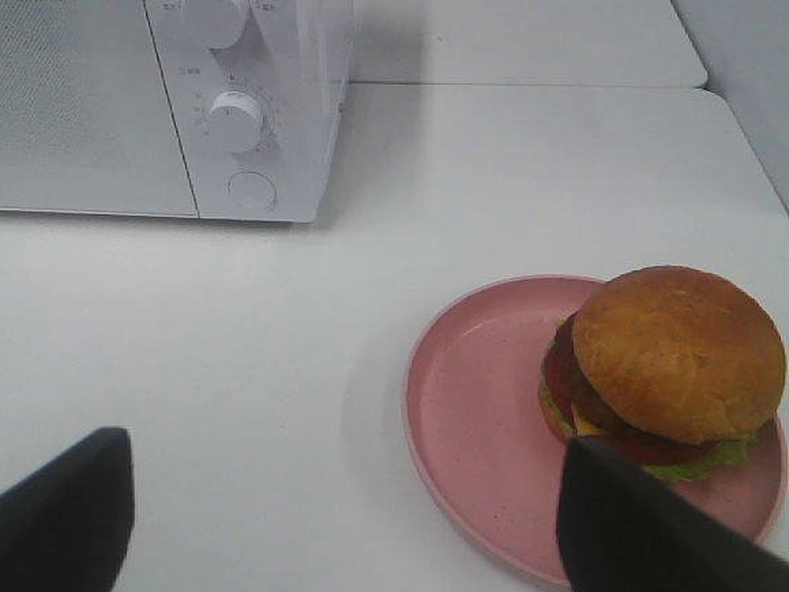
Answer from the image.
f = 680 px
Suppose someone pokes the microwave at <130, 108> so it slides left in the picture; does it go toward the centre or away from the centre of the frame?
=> Away from the centre.
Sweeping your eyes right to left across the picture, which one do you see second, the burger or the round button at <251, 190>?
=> The round button.
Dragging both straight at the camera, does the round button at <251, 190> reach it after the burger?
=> Yes.
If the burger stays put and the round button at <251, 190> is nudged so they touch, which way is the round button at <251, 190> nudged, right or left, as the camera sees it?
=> Right.
